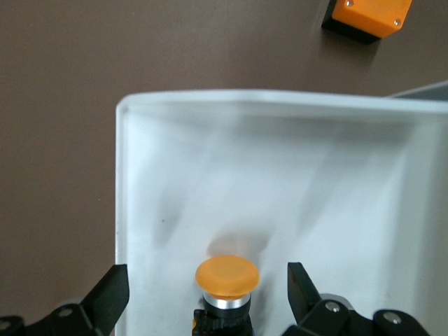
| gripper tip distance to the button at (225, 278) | 1.4 centimetres |
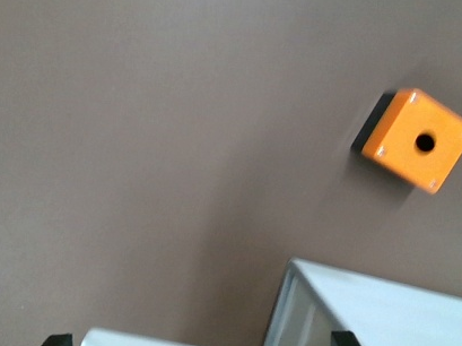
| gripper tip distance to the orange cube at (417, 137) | 34.2 centimetres |
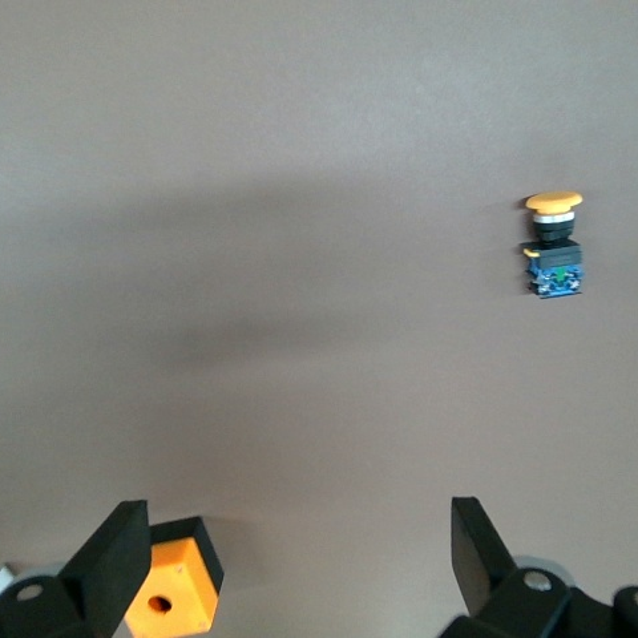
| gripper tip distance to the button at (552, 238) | 31.4 centimetres |
